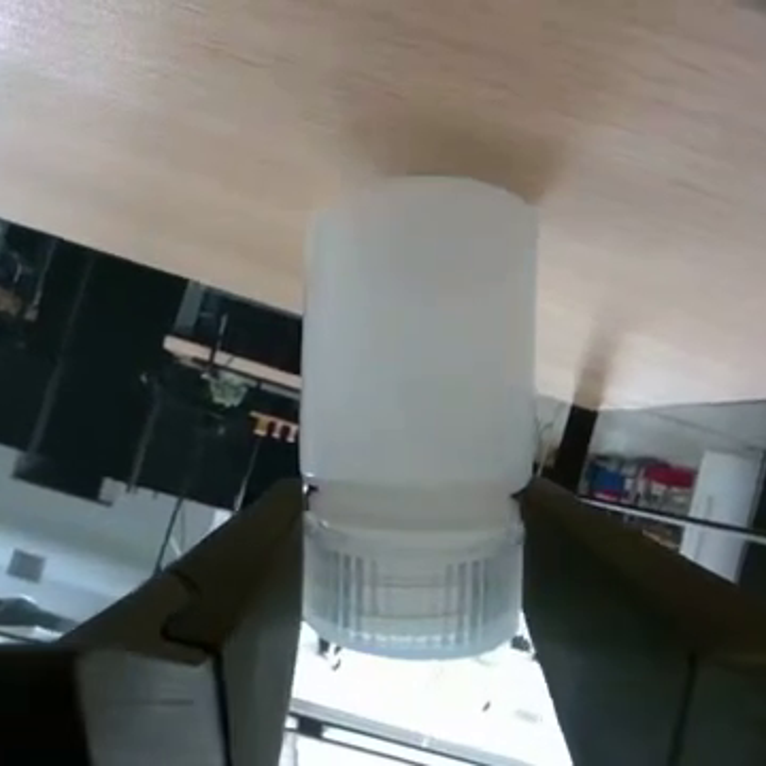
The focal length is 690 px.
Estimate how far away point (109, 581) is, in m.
3.035
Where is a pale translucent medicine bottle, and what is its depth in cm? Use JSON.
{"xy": [415, 405], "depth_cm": 9.6}
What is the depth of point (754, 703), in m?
0.051
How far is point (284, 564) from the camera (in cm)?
8.2
